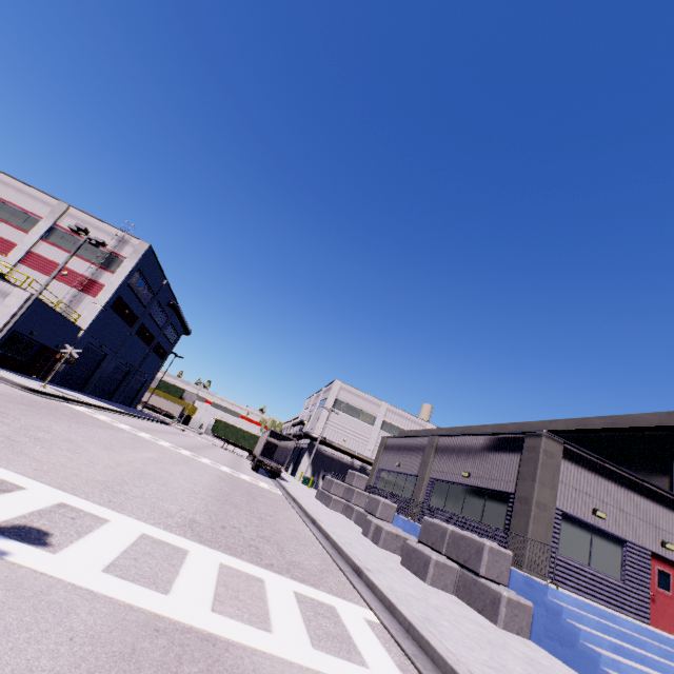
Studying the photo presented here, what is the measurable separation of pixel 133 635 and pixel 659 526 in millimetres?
19065

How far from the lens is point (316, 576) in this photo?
7.45 meters

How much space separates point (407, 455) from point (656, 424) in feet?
44.5

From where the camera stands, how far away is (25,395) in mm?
16406

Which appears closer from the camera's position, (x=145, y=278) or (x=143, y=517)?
(x=143, y=517)

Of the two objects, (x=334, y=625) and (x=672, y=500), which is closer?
(x=334, y=625)

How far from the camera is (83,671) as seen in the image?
2570 mm

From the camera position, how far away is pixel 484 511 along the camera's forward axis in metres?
14.8

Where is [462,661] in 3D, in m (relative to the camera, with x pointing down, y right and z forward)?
(5.09, 1.97, 5.28)

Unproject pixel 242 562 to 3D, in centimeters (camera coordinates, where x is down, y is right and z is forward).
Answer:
(425, -177, 634)

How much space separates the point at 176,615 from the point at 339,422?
46412mm

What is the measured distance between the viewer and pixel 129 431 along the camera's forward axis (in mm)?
20125

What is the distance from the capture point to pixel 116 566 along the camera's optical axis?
4.29 m

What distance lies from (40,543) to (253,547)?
454 cm

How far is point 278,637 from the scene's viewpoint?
4.25 meters

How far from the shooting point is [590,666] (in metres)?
7.45

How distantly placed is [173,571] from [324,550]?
688cm

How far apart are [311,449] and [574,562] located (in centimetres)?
3742

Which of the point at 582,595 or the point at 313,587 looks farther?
the point at 582,595

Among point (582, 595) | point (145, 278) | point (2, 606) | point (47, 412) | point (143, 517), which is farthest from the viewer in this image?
point (145, 278)

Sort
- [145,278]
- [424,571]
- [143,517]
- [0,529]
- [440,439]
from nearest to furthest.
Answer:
[0,529] → [143,517] → [424,571] → [440,439] → [145,278]

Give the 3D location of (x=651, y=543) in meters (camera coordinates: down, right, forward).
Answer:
(8.23, 12.51, 13.41)

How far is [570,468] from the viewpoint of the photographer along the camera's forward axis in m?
13.4
